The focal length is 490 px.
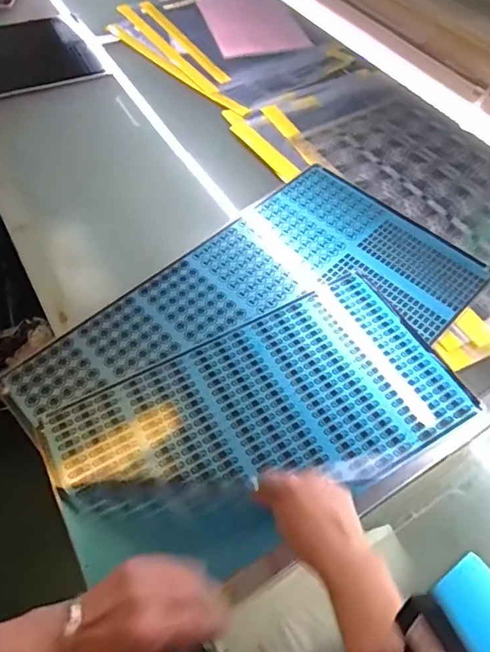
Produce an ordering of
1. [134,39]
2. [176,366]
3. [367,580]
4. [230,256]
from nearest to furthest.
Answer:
[367,580]
[176,366]
[230,256]
[134,39]

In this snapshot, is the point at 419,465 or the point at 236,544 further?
the point at 419,465

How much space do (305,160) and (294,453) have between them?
0.55m

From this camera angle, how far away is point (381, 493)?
0.57 metres

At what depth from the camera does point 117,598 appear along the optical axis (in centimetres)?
38.4

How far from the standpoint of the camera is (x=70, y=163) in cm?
105.3

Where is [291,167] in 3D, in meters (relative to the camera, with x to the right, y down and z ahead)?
(0.083, -0.287, 0.863)

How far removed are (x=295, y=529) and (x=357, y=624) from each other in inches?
3.42

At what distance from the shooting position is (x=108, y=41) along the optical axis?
3.927 ft

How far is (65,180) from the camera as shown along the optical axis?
1.06 metres

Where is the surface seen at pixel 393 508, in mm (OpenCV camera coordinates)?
(166, 203, 564)

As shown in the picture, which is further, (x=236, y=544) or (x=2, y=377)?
(x=2, y=377)

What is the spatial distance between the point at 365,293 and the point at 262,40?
774 millimetres

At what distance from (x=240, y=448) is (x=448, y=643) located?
12.19 inches

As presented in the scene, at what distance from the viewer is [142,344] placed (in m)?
0.66

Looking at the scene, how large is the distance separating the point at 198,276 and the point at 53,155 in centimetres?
53.5

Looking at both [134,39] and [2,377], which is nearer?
[2,377]

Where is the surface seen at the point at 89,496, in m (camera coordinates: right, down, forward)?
(-0.172, 0.189, 0.544)

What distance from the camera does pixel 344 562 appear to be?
1.294ft

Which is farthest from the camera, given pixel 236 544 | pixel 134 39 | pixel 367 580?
pixel 134 39

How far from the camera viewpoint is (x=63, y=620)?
386 mm

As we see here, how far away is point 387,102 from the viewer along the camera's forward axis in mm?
1022

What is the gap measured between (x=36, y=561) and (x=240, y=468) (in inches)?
32.36
